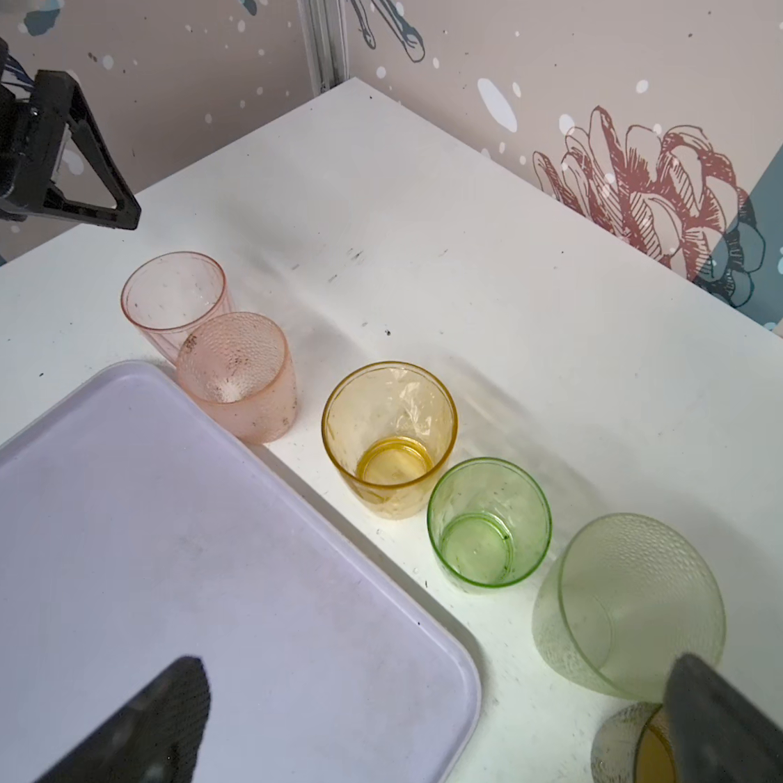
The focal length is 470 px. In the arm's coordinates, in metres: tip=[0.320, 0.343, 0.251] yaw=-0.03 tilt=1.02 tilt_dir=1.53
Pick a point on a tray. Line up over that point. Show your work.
Tray: pixel (117, 549)
Going straight down, the gripper lands at: (425, 705)
Gap right in the image ≈ -0.218 m
Gap up in the image ≈ 0.090 m
Image right, in the arm's axes = (cos(yaw), sin(yaw)) = (cos(-0.03), sin(-0.03)) = (1.000, -0.030)
Image up, in the arm's axes = (-sin(yaw), cos(yaw)) = (0.030, 1.000)
Move = gap right * image right + gap up * image up = -0.218 * (1.000, -0.030) + 0.090 * (0.030, 1.000) = (-0.215, 0.097) m
New position = tip + move = (0.320, 0.343) + (-0.215, 0.097) = (0.105, 0.440) m
Length of the move = sqrt((-0.215)^2 + 0.097^2) = 0.236 m
Already lined up (within 0.02 m)? 0.236 >= 0.02, so no
